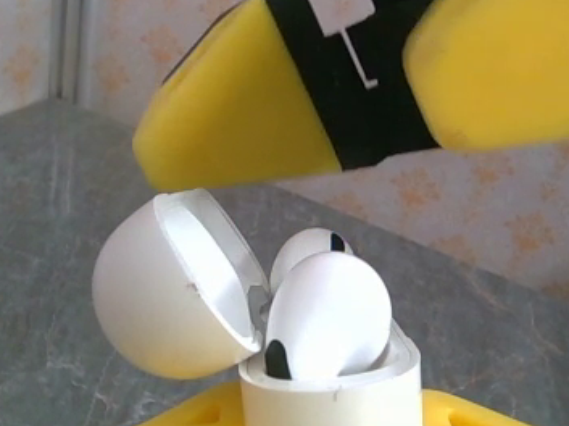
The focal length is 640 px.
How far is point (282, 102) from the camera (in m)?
0.178
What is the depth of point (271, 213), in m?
0.693
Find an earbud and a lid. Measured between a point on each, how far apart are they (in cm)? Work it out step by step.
Earbud: at (329, 321), depth ≈ 7.1 cm
Lid: at (179, 281), depth ≈ 6.5 cm
Difference in the image plane ≈ 1.6 cm
Depth difference = 7.1 - 6.5 = 0.6 cm
Total distance = √(difference in the image plane² + depth difference²) = √(1.6² + 0.6²) = 1.7 cm
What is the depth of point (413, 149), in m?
0.195
